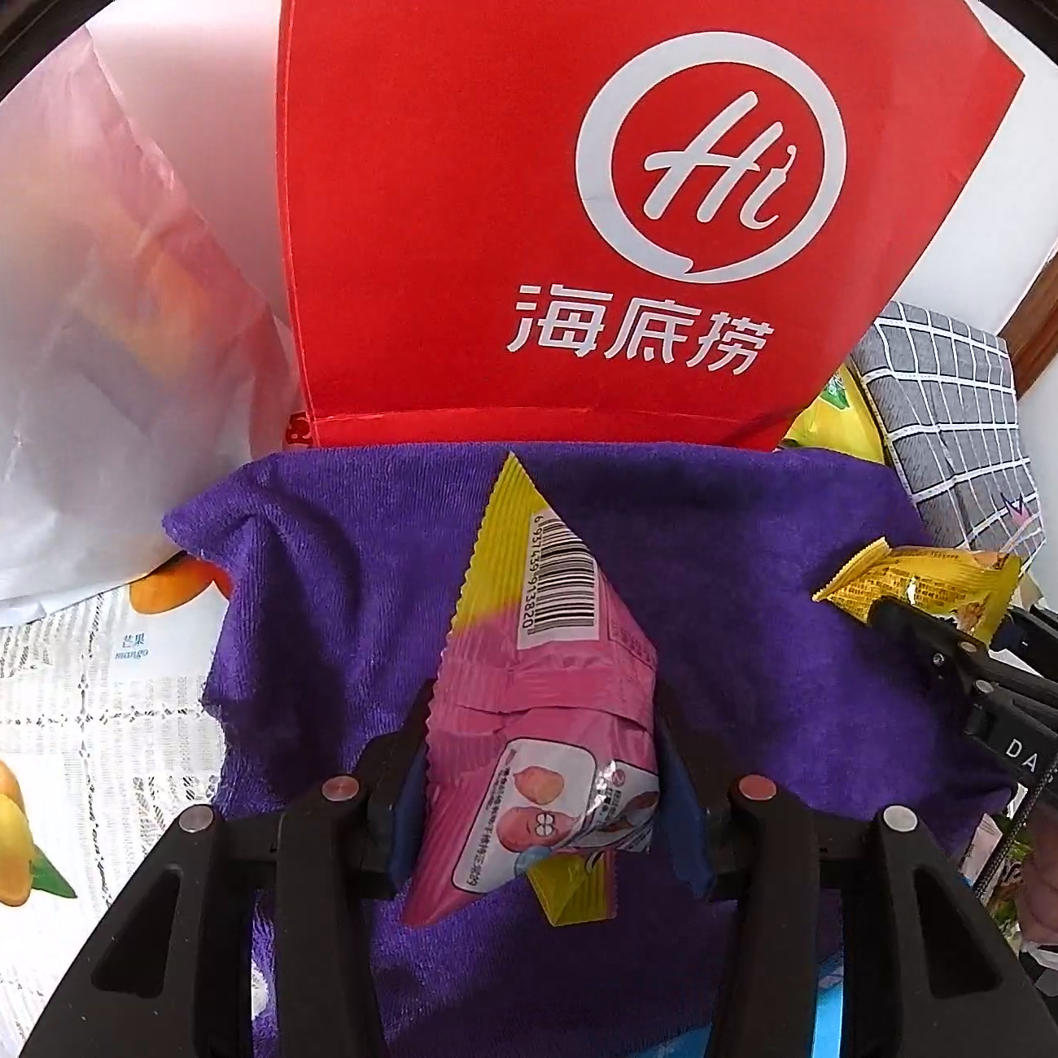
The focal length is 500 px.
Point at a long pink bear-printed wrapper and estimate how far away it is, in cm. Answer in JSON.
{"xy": [543, 762], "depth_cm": 8.0}
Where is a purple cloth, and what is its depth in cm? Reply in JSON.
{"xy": [343, 548], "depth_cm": 16.8}
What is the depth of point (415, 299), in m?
0.122
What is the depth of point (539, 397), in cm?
17.0
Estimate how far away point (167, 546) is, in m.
0.147
